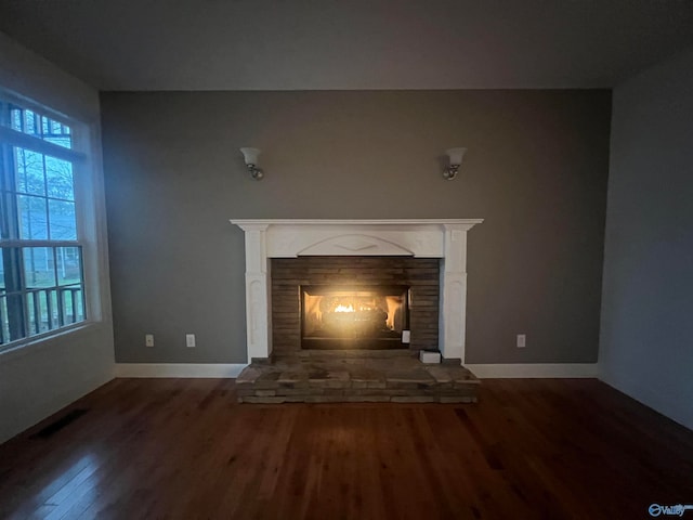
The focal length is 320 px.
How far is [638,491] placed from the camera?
1653 mm

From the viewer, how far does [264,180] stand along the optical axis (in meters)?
2.88

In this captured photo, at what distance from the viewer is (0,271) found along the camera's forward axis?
2145mm

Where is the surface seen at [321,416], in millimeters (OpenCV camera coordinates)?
(-190, 1166, 2352)

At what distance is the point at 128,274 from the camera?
295 centimetres

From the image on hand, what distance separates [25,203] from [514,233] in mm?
3958

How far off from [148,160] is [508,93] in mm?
3290

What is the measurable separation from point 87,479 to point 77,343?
1.27m

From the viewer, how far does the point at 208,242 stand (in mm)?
2932

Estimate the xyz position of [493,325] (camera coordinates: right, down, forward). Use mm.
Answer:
(1378, 615, 2963)

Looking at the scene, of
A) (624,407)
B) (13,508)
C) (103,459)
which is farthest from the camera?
(624,407)

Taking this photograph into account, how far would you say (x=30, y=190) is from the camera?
92.4 inches

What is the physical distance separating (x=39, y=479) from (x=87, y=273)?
5.40ft

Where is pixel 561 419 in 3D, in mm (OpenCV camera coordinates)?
(1571, 1168, 2307)

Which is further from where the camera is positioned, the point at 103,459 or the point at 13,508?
the point at 103,459

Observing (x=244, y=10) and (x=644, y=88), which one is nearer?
(x=244, y=10)

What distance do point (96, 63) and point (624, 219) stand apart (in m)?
4.42

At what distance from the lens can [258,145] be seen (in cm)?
286

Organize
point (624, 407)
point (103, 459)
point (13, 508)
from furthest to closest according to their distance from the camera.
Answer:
point (624, 407)
point (103, 459)
point (13, 508)

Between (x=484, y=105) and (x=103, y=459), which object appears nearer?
(x=103, y=459)

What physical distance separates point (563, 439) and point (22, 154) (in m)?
4.25

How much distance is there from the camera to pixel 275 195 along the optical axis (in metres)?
2.89

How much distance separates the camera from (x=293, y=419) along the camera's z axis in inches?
91.2
